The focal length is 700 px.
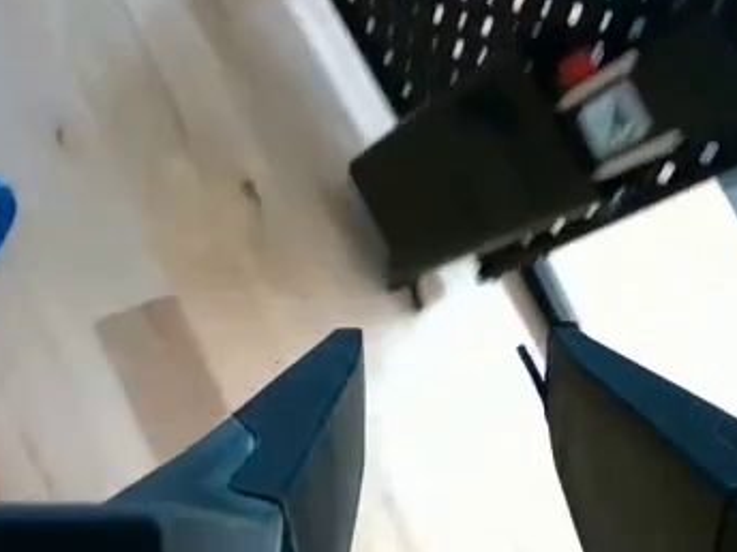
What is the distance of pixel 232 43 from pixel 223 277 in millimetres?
156

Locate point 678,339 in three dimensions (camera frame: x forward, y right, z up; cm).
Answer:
(66.8, 30.1, -6.1)

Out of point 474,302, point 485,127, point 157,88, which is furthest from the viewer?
point 474,302

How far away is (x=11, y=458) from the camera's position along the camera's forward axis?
0.272 metres

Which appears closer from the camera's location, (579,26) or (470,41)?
(579,26)

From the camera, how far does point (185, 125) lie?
1.239 ft

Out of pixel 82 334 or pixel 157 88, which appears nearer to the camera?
pixel 82 334

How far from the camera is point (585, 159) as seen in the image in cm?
30.6

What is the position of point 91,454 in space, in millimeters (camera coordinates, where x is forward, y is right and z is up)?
(291, -113, -72)

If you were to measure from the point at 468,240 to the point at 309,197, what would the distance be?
0.107 meters

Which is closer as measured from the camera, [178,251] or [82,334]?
[82,334]

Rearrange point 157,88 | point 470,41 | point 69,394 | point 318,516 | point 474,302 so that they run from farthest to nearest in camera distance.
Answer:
point 474,302
point 470,41
point 157,88
point 69,394
point 318,516

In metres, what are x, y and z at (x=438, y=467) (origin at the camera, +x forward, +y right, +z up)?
(0.410, 0.041, -0.111)

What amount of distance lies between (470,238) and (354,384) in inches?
11.05

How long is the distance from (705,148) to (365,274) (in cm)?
20.2

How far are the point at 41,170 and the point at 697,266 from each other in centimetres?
69.1

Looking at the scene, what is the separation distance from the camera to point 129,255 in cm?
33.1

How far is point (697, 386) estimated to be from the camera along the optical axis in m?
0.658

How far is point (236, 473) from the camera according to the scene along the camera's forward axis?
64 millimetres

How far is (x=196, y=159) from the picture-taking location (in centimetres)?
37.5

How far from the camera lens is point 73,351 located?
300mm

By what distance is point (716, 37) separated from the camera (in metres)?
0.235

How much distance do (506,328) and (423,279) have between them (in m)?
0.082
